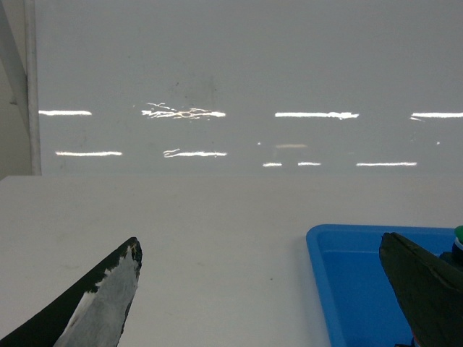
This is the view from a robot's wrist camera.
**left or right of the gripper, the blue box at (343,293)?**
Right.

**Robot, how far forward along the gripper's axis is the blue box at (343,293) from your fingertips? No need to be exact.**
Around 15 centimeters.

